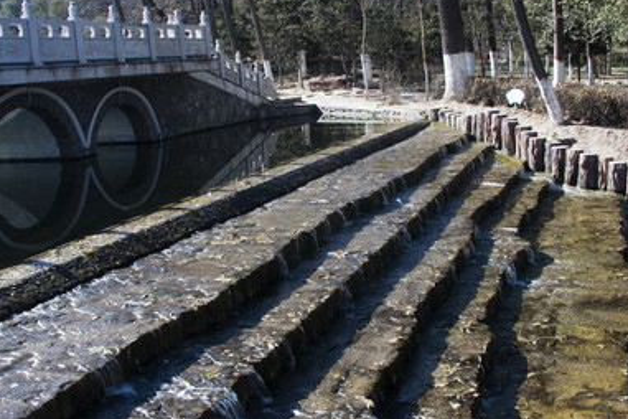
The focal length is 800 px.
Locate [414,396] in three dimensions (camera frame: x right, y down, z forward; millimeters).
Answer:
(822, 1529, 6441)

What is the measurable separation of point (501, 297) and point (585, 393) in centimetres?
240

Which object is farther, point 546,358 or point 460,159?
point 460,159

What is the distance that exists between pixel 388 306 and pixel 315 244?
186 centimetres

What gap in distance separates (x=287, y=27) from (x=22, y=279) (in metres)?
32.0

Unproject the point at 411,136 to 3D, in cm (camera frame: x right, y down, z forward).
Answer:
(228, -171, 1860)

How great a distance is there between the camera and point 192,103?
27221 mm

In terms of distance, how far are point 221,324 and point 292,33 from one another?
108 feet

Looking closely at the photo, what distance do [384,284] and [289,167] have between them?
5.21 meters

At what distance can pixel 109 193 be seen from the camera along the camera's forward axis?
18.1m

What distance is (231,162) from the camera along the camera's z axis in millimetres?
21137

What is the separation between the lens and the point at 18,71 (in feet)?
59.1

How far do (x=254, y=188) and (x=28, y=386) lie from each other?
634 centimetres

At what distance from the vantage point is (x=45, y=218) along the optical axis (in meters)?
15.6

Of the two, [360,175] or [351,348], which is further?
[360,175]

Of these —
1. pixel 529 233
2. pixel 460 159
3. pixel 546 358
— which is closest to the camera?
pixel 546 358

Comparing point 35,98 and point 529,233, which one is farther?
point 35,98

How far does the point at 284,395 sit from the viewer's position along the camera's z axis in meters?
6.33

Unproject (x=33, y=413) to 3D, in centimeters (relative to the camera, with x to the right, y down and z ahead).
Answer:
(-187, 136, 534)

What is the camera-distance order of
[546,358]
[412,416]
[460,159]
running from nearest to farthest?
[412,416], [546,358], [460,159]

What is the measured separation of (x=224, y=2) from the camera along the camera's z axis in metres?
35.9

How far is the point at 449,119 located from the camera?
67.7 ft

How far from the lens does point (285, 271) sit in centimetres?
869
